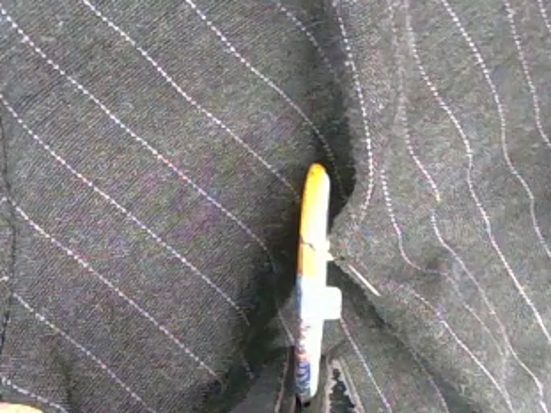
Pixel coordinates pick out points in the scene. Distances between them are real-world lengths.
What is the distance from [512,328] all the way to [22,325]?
0.356ft

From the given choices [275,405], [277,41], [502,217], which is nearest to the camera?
[275,405]

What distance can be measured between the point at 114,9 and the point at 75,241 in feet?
0.14

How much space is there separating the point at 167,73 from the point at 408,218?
0.06 metres

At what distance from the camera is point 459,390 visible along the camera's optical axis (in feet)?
0.52

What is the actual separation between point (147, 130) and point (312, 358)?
0.168 ft

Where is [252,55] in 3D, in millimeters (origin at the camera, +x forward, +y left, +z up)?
(133, 4, 28)

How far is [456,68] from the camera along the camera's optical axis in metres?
0.15

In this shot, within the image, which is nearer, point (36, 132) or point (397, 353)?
point (36, 132)

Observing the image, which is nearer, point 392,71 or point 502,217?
point 392,71

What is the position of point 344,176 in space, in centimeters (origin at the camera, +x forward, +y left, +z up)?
(13.4, -1.4, 0.6)

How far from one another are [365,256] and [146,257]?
43 millimetres

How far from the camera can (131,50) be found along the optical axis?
127 mm

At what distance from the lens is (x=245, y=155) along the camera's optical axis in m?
0.13

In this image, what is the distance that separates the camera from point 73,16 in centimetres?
12.4

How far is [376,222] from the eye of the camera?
0.459ft

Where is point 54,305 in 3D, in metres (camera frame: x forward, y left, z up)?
(0.129, 0.040, -0.018)

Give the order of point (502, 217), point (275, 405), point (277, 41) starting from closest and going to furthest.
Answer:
point (275, 405)
point (277, 41)
point (502, 217)

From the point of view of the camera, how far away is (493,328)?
0.524 feet

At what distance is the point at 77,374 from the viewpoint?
133 millimetres

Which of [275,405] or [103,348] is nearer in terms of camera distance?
[275,405]

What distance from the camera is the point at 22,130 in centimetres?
12.4

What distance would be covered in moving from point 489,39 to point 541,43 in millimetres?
14
